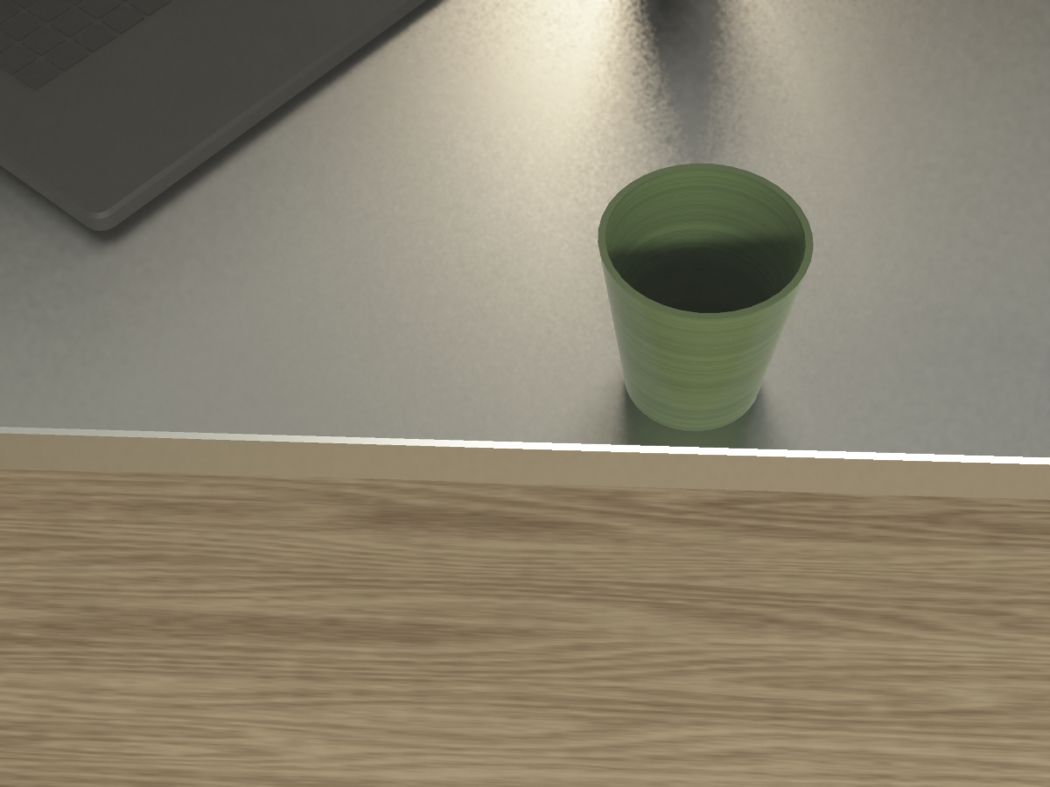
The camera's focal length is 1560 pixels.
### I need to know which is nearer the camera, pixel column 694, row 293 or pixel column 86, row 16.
pixel column 694, row 293

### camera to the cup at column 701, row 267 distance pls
67.6 centimetres

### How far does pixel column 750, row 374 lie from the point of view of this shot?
63.8 centimetres

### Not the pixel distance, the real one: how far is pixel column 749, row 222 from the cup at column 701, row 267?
3.5 centimetres

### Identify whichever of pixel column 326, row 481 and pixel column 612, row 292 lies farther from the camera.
pixel column 326, row 481

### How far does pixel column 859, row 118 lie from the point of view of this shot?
78.5 centimetres

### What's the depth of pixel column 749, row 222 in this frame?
65.0 centimetres

